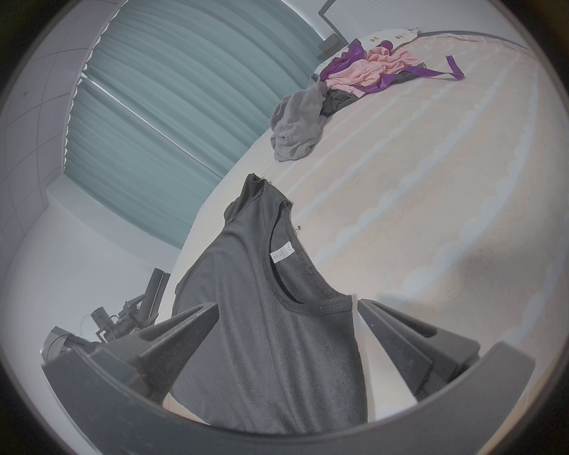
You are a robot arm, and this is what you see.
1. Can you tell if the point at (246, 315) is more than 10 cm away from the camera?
Yes
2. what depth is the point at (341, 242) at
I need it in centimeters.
Approximately 15.1 cm.
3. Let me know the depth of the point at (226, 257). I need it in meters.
0.324 m or so.
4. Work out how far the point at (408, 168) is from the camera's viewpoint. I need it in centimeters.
The point at (408, 168) sits about 12.9 cm away.
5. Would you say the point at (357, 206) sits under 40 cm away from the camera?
Yes
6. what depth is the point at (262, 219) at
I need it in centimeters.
It's about 28.9 cm away.
